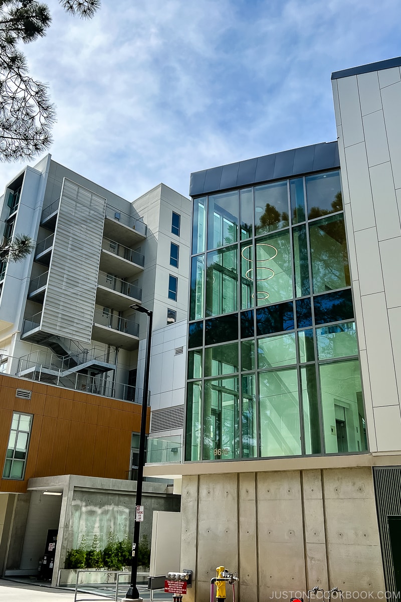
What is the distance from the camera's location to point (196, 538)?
15273mm

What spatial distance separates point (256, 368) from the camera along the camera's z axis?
15477 mm

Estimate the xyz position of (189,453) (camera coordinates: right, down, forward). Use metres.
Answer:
(-0.37, 5.01, 16.09)

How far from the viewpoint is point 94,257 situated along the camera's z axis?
3619 cm

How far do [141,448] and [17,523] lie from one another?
554 inches

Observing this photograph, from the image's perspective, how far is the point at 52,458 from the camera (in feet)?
86.6

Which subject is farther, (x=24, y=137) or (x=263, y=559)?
(x=263, y=559)

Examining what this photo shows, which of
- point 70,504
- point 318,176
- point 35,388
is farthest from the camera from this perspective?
point 35,388

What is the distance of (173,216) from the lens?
4197cm

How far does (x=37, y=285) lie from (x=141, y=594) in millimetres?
22455

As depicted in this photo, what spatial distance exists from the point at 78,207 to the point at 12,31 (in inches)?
1135

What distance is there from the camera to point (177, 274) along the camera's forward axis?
133 feet

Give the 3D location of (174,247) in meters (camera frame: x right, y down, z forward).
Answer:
(-2.21, -4.48, 41.16)

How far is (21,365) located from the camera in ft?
105

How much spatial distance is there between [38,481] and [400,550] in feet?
60.3

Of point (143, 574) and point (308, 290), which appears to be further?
point (143, 574)

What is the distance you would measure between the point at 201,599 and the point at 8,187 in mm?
33391

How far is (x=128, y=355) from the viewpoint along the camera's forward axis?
39.1 metres

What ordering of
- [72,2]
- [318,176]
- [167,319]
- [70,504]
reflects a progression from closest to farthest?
[72,2]
[318,176]
[70,504]
[167,319]

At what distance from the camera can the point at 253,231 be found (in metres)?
17.4

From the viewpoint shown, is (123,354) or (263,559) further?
(123,354)

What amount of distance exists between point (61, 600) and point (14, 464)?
10.6 m

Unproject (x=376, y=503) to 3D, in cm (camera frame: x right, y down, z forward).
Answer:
(431, 497, 1202)
